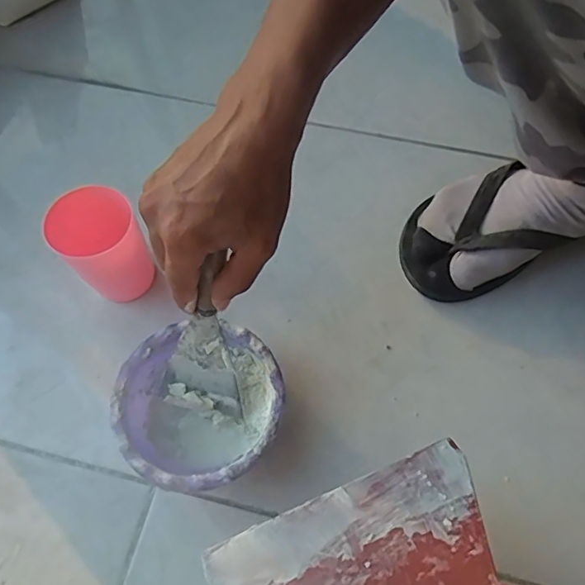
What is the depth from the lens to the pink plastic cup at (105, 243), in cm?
46.0
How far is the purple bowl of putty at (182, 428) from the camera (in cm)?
42.0
